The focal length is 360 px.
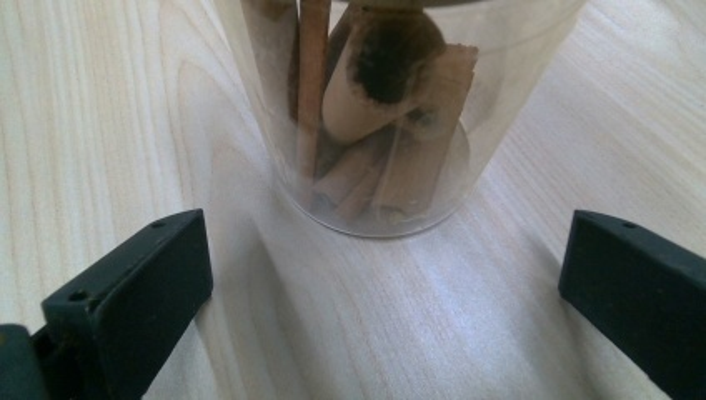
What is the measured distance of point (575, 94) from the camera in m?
0.13

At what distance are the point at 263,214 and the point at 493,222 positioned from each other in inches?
2.61

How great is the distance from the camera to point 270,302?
0.306 feet

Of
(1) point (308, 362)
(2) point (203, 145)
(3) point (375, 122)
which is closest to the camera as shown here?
(3) point (375, 122)

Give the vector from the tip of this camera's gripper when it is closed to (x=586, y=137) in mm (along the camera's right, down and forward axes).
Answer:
(68, -27, 6)

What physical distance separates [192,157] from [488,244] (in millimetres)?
93

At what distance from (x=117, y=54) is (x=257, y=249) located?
9.8cm

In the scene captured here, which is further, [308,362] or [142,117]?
[142,117]

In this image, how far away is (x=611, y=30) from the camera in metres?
0.14

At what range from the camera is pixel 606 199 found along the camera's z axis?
10.8 cm

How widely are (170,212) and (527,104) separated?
12.1cm

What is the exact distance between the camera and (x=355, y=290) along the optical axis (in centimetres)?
9.5

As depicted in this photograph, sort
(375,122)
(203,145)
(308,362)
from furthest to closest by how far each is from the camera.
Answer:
1. (203,145)
2. (308,362)
3. (375,122)

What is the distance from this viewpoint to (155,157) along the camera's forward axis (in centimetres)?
11.4

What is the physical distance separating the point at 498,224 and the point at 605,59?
86mm

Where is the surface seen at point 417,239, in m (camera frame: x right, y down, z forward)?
(0.018, 0.011, 0.102)

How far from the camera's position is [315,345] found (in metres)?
0.09

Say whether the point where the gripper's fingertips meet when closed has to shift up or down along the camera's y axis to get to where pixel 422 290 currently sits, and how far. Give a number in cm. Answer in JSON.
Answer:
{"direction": "down", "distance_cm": 1.7}

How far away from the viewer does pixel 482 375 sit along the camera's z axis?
86 mm

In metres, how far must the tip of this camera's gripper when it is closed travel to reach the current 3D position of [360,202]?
0.03

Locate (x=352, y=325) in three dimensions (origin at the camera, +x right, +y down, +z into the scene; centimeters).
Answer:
(0.0, 3.2, 9.1)

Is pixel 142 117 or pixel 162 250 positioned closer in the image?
pixel 162 250

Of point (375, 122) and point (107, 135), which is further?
point (107, 135)

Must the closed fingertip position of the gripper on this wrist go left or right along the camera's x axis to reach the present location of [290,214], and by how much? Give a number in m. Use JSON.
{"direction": "left", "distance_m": 0.027}

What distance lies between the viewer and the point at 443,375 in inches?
3.37

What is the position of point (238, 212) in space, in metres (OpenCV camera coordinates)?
(-0.033, 0.004, 0.105)

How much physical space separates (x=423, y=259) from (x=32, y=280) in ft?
0.34
